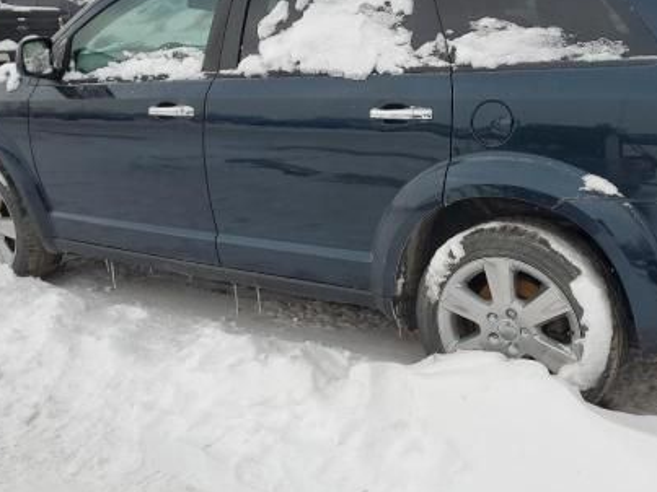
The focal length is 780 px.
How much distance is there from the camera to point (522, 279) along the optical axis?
277 cm

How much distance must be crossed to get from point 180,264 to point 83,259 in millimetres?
1425

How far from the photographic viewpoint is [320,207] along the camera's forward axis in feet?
10.3

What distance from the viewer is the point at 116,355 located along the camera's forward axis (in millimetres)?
3393

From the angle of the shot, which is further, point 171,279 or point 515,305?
point 171,279

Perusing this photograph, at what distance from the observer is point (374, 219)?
9.90 feet

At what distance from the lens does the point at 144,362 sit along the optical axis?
11.0 ft

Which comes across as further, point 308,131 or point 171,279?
point 171,279

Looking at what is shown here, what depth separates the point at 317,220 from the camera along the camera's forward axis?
3167 millimetres

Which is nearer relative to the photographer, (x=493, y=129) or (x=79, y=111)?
(x=493, y=129)

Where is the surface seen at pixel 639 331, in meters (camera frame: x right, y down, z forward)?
(1.04, 0.29, 2.57)

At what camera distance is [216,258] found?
353 centimetres

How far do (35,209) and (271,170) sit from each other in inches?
63.2

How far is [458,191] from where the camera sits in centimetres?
274

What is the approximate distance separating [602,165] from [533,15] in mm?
602

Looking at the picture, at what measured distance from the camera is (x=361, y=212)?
304 cm

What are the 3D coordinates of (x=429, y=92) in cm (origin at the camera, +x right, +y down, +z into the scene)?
(36, -56, 278)

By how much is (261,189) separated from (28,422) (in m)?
1.22

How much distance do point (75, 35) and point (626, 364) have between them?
3.02 metres

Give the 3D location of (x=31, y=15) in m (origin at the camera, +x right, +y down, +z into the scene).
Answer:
(-5.14, -4.02, 13.85)

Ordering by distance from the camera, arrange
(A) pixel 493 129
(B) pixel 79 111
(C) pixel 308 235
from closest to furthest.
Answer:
(A) pixel 493 129 → (C) pixel 308 235 → (B) pixel 79 111

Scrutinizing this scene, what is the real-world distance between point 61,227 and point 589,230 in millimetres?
2729

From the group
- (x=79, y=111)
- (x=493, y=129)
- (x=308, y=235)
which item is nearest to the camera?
(x=493, y=129)
